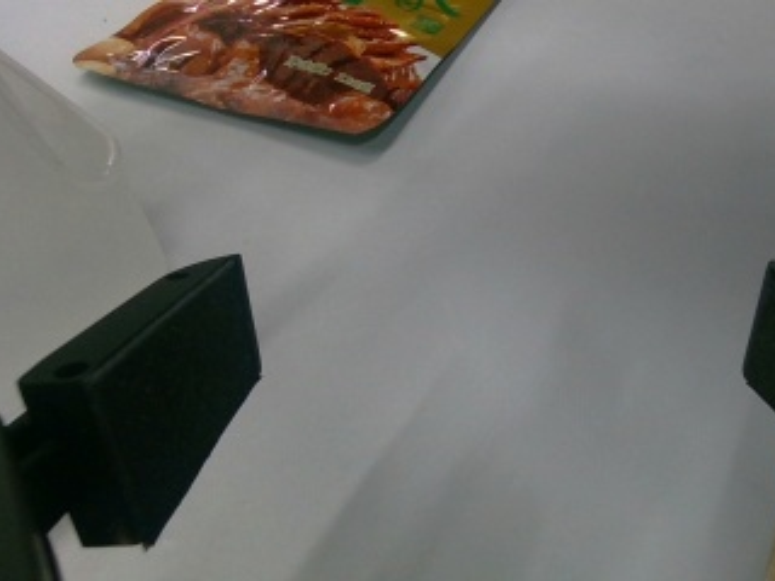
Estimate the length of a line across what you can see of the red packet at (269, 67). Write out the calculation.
Actual size ~ 16.5 cm
Edge pixels: (83, 67), (439, 67)
Size in the image = 439 - 83 = 356 px
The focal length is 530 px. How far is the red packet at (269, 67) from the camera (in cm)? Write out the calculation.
Depth = focal length * actual size / size in the image = 530 * 16.5 / 356 = 24.6 cm
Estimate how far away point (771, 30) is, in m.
0.284
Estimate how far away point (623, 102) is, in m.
0.245
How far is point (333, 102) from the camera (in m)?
0.225
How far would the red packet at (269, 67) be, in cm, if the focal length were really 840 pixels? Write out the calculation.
Depth = focal length * actual size / size in the image = 840 * 16.5 / 356 = 38.9 cm
